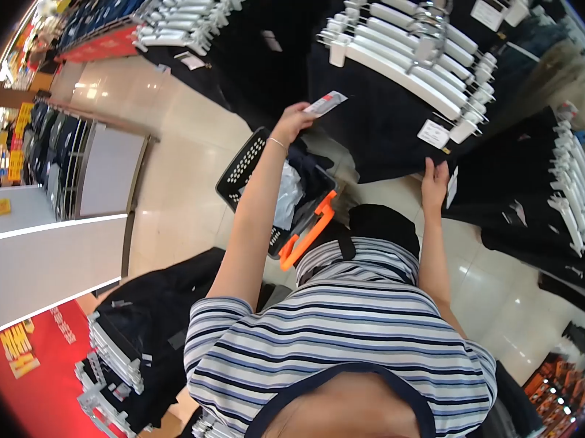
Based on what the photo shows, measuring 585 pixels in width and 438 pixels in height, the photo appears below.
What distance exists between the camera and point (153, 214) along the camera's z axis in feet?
5.94

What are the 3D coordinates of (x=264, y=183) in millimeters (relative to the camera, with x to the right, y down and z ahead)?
(-53, -66, 421)

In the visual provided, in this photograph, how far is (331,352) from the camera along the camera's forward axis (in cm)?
19.4

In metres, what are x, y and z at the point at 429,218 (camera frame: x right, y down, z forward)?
(0.280, 0.000, 0.403)

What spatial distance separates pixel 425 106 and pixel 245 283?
0.38 metres

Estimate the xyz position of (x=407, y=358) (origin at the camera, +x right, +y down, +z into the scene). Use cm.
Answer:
(11.5, 14.2, 17.4)

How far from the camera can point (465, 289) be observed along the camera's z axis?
1.40 metres

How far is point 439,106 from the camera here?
0.832ft

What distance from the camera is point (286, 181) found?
1125 millimetres

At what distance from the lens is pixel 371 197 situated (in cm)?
133.6

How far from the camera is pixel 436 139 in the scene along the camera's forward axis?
12.19 inches

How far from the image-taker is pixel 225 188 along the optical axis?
104.0 cm

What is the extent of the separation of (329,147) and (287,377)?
1.38m

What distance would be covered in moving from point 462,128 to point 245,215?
1.300 feet

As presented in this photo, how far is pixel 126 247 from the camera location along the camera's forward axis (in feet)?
6.08
